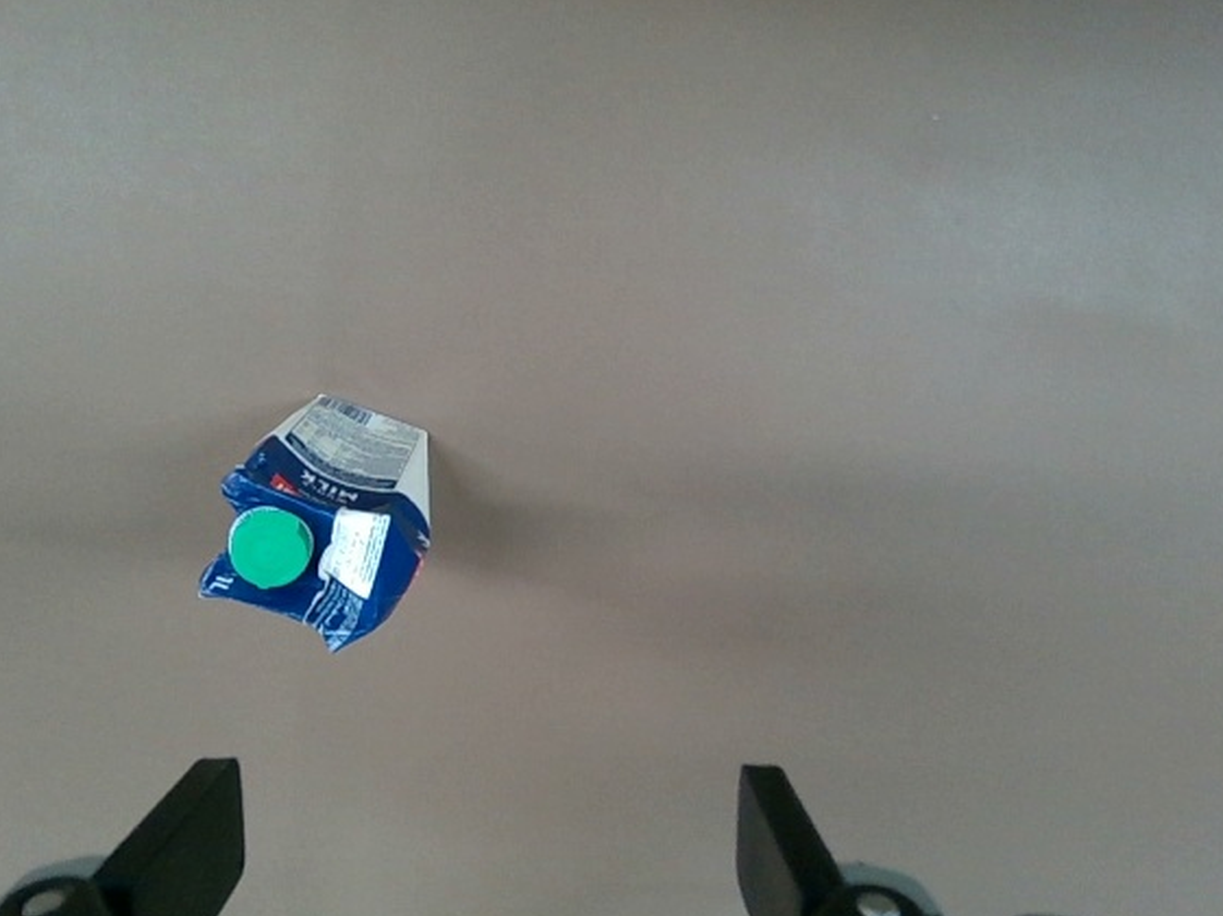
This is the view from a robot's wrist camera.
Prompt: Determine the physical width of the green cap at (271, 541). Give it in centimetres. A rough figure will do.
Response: ~3 cm

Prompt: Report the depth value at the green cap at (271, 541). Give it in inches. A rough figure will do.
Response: ~13 in

